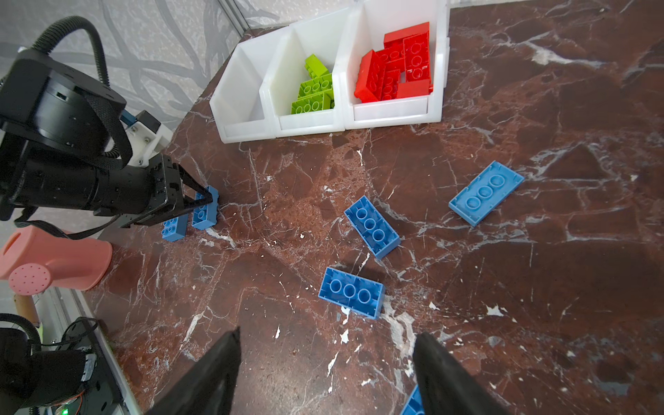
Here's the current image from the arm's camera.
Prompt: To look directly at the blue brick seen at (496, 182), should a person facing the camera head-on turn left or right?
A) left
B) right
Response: A

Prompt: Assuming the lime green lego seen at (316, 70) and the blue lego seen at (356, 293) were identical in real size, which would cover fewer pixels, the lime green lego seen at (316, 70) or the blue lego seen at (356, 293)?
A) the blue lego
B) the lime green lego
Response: B

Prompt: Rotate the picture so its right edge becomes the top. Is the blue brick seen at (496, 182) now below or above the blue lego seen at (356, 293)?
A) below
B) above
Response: B

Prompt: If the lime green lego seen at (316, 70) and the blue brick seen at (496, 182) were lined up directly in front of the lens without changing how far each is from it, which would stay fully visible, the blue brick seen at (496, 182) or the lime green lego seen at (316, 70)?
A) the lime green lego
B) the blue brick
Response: B

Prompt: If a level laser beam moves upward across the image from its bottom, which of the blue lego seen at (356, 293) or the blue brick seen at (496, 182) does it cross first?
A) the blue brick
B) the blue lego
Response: B

